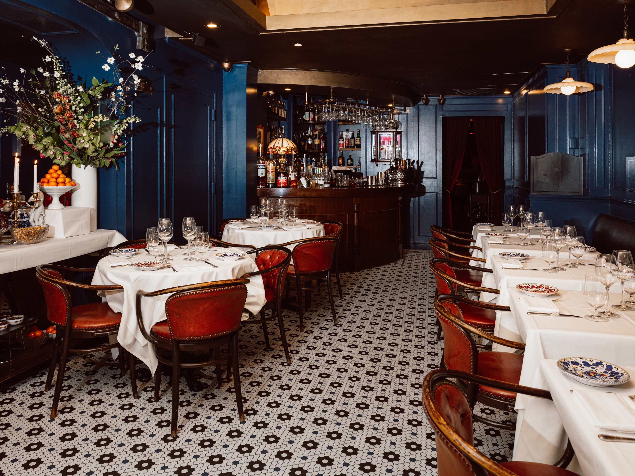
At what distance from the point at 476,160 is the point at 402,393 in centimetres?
1141

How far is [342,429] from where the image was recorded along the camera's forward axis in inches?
116

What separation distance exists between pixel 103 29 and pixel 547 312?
4525mm

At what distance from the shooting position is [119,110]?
4789 millimetres

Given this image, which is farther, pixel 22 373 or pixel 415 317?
pixel 415 317

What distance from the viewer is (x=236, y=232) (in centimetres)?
533

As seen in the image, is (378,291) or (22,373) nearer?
(22,373)

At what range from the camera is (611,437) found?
49.6 inches

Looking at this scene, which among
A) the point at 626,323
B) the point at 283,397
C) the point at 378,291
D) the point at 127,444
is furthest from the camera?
the point at 378,291

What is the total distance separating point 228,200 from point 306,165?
9.37ft

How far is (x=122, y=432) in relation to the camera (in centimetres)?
286

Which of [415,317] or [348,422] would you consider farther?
[415,317]

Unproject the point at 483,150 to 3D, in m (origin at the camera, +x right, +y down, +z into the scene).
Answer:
(3.49, -1.85, 10.13)

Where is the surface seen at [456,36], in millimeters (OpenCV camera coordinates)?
(1642, -2392, 5691)

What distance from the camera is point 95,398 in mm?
3312

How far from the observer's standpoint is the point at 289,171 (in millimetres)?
8203

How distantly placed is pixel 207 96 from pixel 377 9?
261 centimetres

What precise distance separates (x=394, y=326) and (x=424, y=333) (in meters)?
0.33

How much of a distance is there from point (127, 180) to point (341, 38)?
3.01m

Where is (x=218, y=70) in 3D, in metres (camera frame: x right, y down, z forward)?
(-1.42, -2.40, 6.88)

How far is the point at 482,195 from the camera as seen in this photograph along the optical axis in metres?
12.0

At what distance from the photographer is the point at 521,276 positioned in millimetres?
3072

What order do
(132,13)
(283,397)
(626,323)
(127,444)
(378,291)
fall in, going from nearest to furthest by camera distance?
(626,323) → (127,444) → (283,397) → (132,13) → (378,291)
